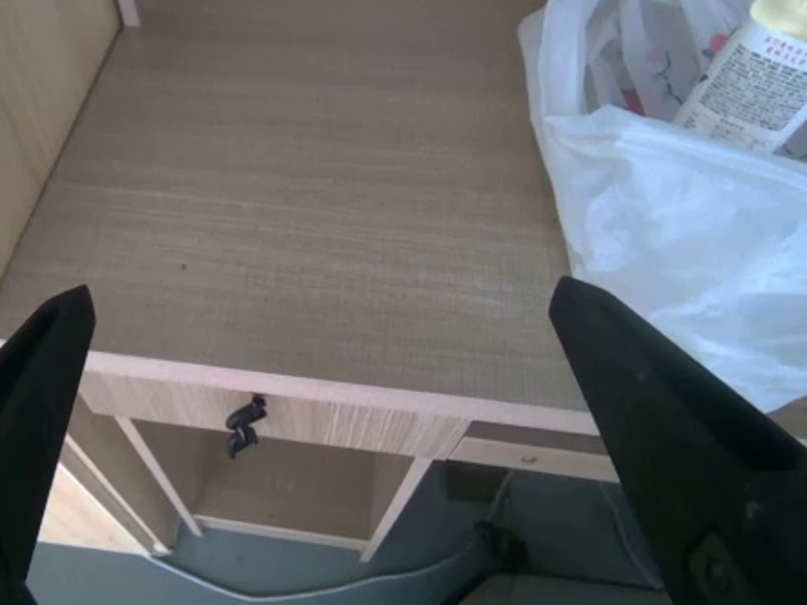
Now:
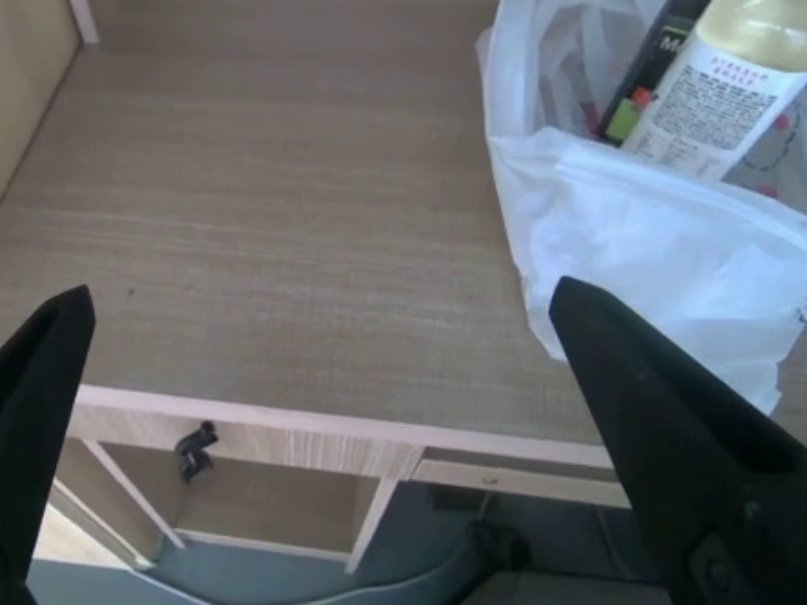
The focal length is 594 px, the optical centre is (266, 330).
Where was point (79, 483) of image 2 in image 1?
[108, 465]
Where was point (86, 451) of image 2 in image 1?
[119, 430]
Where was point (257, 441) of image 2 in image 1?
[300, 418]
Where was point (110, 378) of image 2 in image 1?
[162, 350]
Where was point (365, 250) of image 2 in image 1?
[412, 230]
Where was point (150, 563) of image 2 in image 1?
[167, 550]
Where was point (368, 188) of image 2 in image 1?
[413, 170]
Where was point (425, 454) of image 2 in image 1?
[469, 430]
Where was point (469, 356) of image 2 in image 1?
[519, 332]
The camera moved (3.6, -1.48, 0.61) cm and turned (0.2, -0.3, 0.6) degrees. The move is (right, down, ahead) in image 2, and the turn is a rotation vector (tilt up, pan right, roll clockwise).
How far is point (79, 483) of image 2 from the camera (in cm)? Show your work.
Same point in image 1: (108, 465)
Lens distortion: small
Without the rotation = (108, 465) rotated by (-0.2, 0.3, -0.6) degrees = (113, 469)
Parallax in x = 113 − 79 = 34 px
Pixels from centre = 113 − 266 = -153 px
Depth = (focal length × move right − pixels from centre × move ahead) / parallax = (594 × 3.6 − (-153) × 0.61) / 34 = (2138.4 − (-93.33)) / 34 = 2231.73 / 34 = 65.6 cm
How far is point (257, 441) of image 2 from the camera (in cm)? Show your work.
Same point in image 1: (300, 418)
Lens distortion: small
Without the rotation = (300, 418) rotated by (-0.2, 0.3, -0.6) degrees = (304, 420)
Parallax in x = 304 − 257 = 47 px
Pixels from centre = 304 − 266 = 38 px
Depth = (focal length × move right − pixels from centre × move ahead) / parallax = (594 × 3.6 − 38 × 0.61) / 47 = (2138.4 − 23.18) / 47 = 2115.22 / 47 = 45.0 cm
